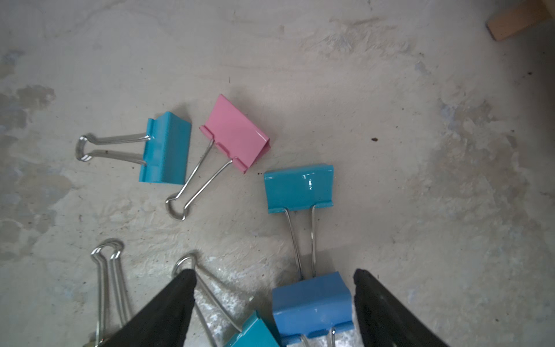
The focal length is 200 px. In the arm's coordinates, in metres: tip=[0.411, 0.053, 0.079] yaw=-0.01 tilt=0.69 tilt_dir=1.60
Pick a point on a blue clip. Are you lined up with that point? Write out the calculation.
Blue clip: pixel (311, 300)
Spot straight below the gripper: (277, 258)
Error right in the picture ~ 0.022 m
Error up in the picture ~ -0.020 m
Picture right, in the arm's axes = (cos(yaw), sin(yaw)) = (cos(-0.01), sin(-0.01)) = (1.000, -0.010)
Picture up, in the arm's axes = (-sin(yaw), cos(yaw)) = (0.010, 1.000)
Move = error right * picture right + error up * picture up = 0.022 * (1.000, -0.010) + (-0.020) * (0.010, 1.000) = (0.022, -0.020) m
Goal = tip + move = (0.411, 0.053) + (0.022, -0.020) = (0.433, 0.033) m
Length of the move = sqrt(0.022**2 + (-0.020)**2) = 0.030 m
Lined up (within 0.02 m)? 0.030 >= 0.02, so no
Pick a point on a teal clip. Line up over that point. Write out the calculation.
Teal clip: pixel (299, 188)
Spot straight below the gripper: (277, 258)
Error right in the picture ~ 0.016 m
Error up in the picture ~ 0.050 m
Picture right, in the arm's axes = (cos(yaw), sin(yaw)) = (cos(-0.01), sin(-0.01)) = (1.000, -0.010)
Picture up, in the arm's axes = (-sin(yaw), cos(yaw)) = (0.010, 1.000)
Move = error right * picture right + error up * picture up = 0.016 * (1.000, -0.010) + 0.050 * (0.010, 1.000) = (0.017, 0.050) m
Goal = tip + move = (0.411, 0.053) + (0.017, 0.050) = (0.428, 0.103) m
Length of the move = sqrt(0.017**2 + 0.050**2) = 0.053 m
Already lined up (within 0.02 m)? 0.053 >= 0.02, so no
